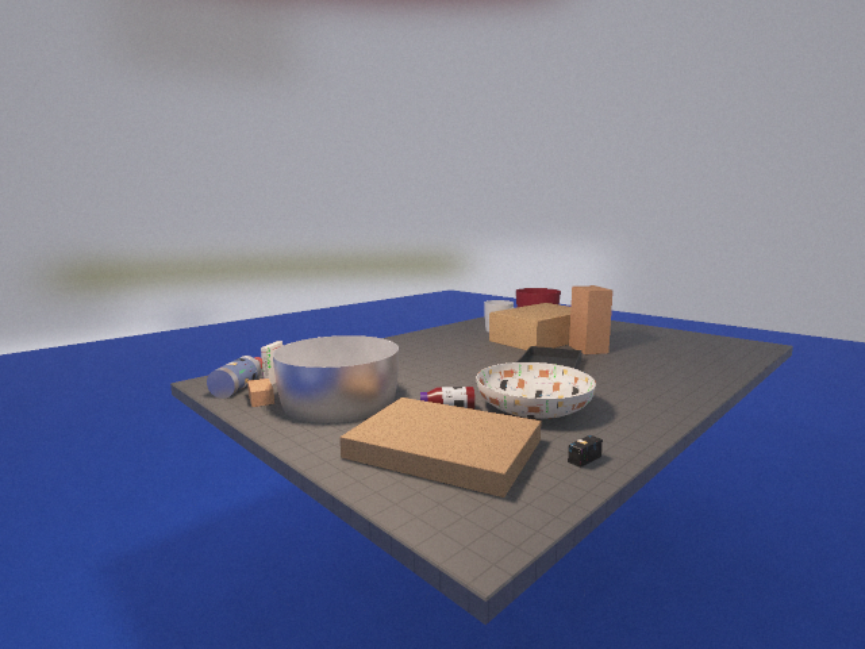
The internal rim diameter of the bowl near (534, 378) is 0.217 m.
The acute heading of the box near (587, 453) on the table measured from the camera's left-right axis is 38°.
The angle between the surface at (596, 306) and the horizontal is 90°.
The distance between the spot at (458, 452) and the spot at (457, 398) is 0.221 m.
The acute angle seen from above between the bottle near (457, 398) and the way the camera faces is 86°.
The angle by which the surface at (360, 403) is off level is 81°.
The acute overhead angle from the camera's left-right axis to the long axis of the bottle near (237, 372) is 81°.
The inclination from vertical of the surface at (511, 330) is 0°.
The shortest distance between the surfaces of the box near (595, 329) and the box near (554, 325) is 0.012 m.
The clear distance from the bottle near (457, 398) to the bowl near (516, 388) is 0.009 m.
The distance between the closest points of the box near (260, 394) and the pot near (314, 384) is 0.012 m.
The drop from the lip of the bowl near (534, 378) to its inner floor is 0.056 m.
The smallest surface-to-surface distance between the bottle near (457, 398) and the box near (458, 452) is 0.015 m.
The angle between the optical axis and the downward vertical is 78°.
